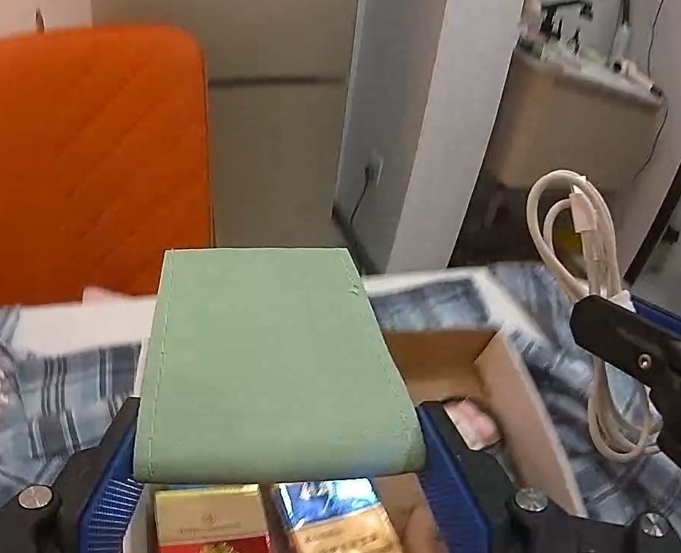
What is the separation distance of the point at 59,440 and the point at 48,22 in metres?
1.266

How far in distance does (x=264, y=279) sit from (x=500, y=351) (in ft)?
0.710

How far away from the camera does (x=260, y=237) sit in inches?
43.27

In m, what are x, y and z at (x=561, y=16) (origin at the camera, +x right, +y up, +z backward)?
(0.880, 0.980, -1.417)

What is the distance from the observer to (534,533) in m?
0.066

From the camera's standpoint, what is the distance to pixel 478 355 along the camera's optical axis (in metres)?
0.326

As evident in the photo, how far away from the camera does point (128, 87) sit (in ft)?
1.357

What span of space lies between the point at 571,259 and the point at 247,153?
1.544 meters

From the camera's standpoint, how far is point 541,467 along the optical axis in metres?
0.251

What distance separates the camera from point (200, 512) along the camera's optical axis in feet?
0.655

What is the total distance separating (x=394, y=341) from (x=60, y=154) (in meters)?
0.411

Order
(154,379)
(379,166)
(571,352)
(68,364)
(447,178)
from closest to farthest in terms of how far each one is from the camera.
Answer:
(154,379)
(68,364)
(571,352)
(447,178)
(379,166)

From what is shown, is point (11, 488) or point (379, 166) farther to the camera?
point (379, 166)

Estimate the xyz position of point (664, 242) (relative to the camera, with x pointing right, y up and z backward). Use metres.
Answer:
(1.620, 0.172, -1.870)

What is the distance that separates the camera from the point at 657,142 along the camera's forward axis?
1.522 meters

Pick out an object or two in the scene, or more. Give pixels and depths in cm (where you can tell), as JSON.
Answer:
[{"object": "blue-and-gold pack", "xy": [342, 532], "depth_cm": 21.0}, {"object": "cable", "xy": [580, 265]}]

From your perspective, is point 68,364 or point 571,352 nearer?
point 68,364

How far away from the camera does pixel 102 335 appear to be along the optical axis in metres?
0.304
